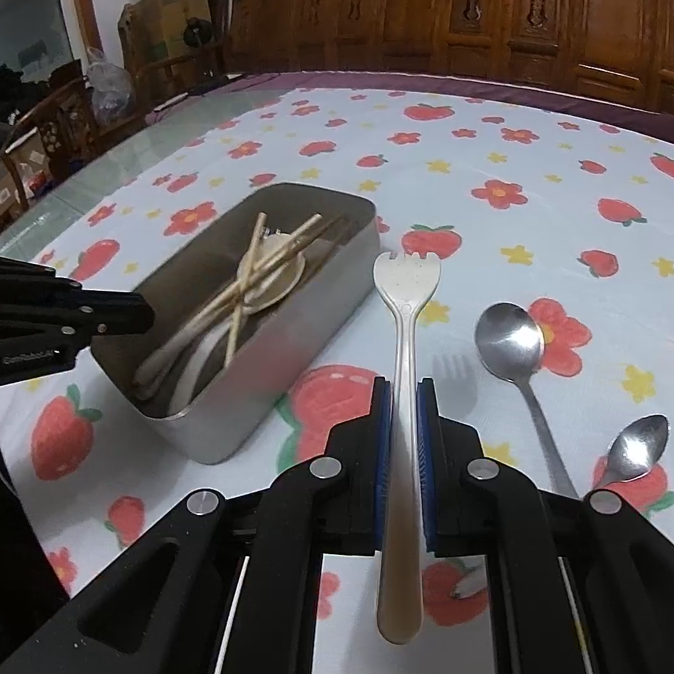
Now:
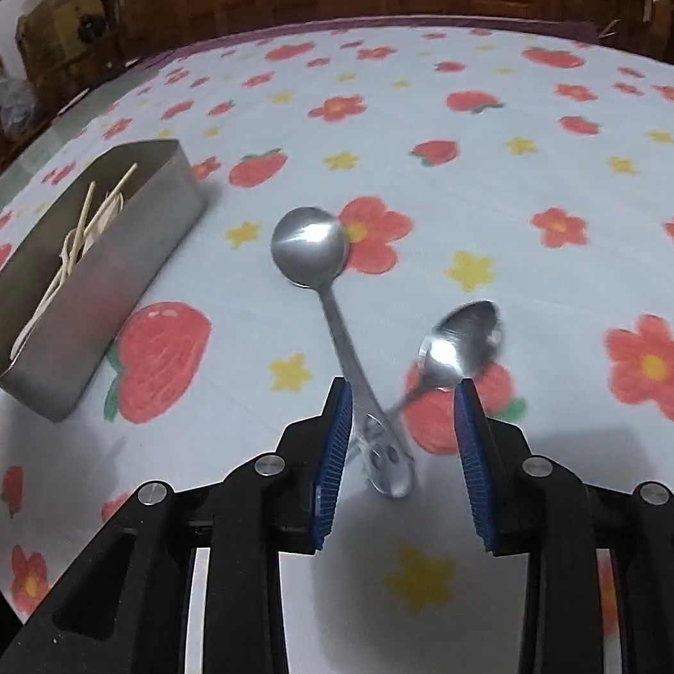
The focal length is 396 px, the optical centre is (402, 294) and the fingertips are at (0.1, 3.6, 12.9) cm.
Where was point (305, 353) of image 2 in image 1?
[510, 441]
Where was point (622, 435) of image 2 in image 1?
out of view
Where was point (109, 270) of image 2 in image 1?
[299, 325]
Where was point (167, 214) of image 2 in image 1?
[356, 277]
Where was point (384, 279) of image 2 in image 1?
[573, 382]
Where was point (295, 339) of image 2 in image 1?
[499, 427]
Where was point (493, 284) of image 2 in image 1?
[655, 397]
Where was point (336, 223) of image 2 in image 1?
[535, 326]
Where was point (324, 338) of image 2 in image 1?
[528, 430]
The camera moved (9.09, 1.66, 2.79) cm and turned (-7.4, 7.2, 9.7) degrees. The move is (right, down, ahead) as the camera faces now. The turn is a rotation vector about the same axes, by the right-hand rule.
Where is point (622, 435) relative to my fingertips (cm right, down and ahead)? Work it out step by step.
Same point in image 1: out of view, so can't triangulate
Depth by eye ≈ 14.6 cm
Right of the camera ≈ 9.6 cm
Down from the camera ≈ 6.2 cm
Offset = (right, down, depth) − fingertips = (9.6, 6.2, 14.6) − (0.1, 3.6, 12.9) = (9.5, 2.6, 1.7) cm
Is that point where the fingertips would close? no
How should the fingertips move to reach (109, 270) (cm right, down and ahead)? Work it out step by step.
Same point in image 1: (299, 325)
Lens distortion: too large to triangulate
Depth by eye ≈ 19.2 cm
Right of the camera ≈ -17.8 cm
Down from the camera ≈ -1.5 cm
Offset = (right, down, depth) − fingertips = (-17.8, -1.5, 19.2) − (0.1, 3.6, 12.9) = (-17.9, -5.1, 6.3) cm
Is that point where the fingertips would close? no
